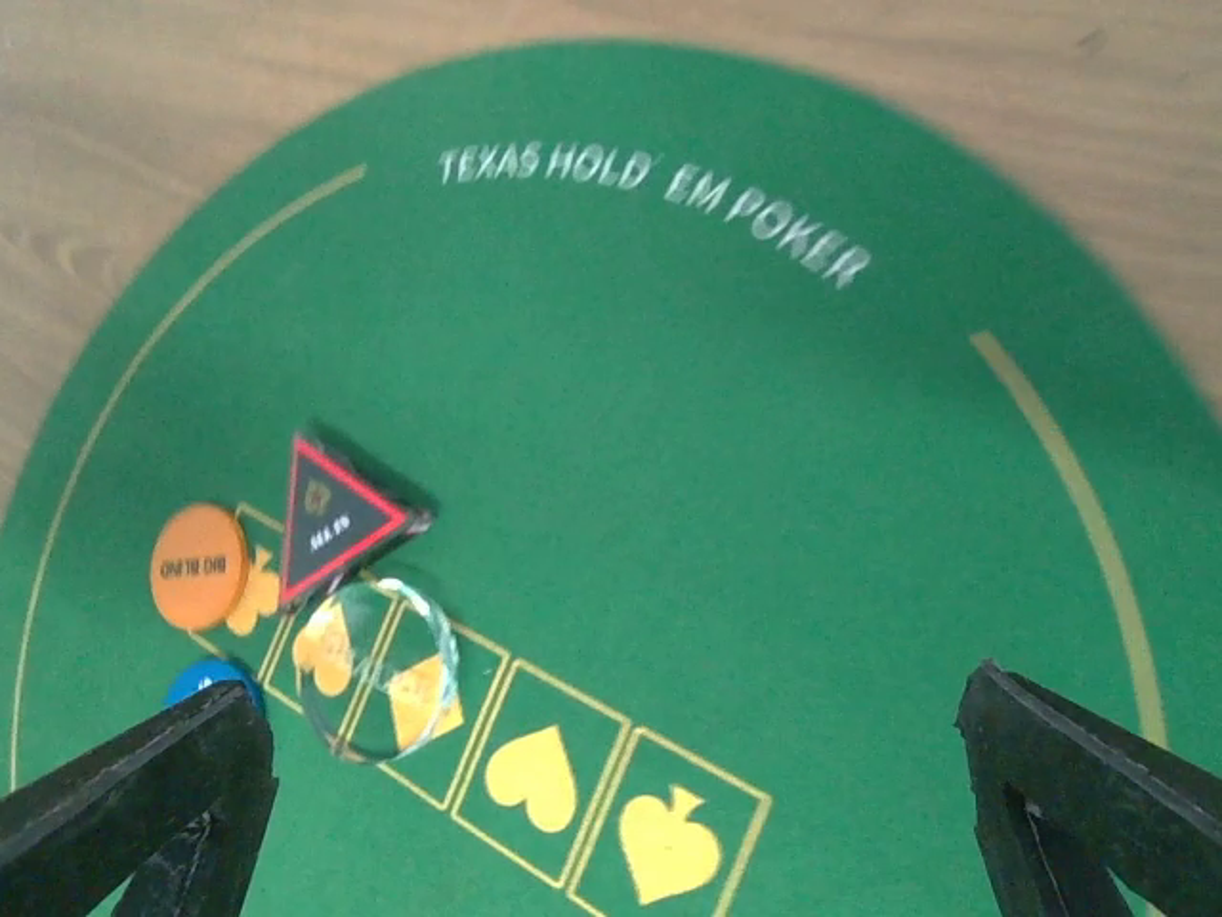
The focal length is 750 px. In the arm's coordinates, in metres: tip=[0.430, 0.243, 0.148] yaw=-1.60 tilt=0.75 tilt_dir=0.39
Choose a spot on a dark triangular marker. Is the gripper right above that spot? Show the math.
Dark triangular marker: pixel (340, 520)
Spot straight below the gripper: (781, 665)
Offset right in the image ≈ -0.149 m
Offset up in the image ≈ 0.050 m
Image right, in the arm's axes = (cos(yaw), sin(yaw)) = (cos(-1.60), sin(-1.60)) = (-0.029, -1.000)
Image up, in the arm's axes = (-sin(yaw), cos(yaw)) = (1.000, -0.029)
Move = offset right · image right + offset up · image up = -0.149 · (-0.029, -1.000) + 0.050 · (1.000, -0.029) = (0.054, 0.148) m
New position = tip + move = (0.430, 0.243) + (0.054, 0.148) = (0.484, 0.391) m
Distance to move = √(0.054² + 0.148²) = 0.158 m
Lined up (within 0.02 m)? 0.158 ≥ 0.02, so no
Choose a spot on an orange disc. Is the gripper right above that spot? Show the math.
Orange disc: pixel (201, 562)
Spot straight below the gripper: (781, 665)
Offset right in the image ≈ -0.222 m
Offset up in the image ≈ 0.038 m
Image right, in the arm's axes = (cos(yaw), sin(yaw)) = (cos(-1.60), sin(-1.60)) = (-0.029, -1.000)
Image up, in the arm's axes = (-sin(yaw), cos(yaw)) = (1.000, -0.029)
Move = offset right · image right + offset up · image up = -0.222 · (-0.029, -1.000) + 0.038 · (1.000, -0.029) = (0.044, 0.221) m
New position = tip + move = (0.430, 0.243) + (0.044, 0.221) = (0.474, 0.464) m
Distance to move = √(0.044² + 0.221²) = 0.225 m
Lined up (within 0.02 m)? 0.225 ≥ 0.02, so no
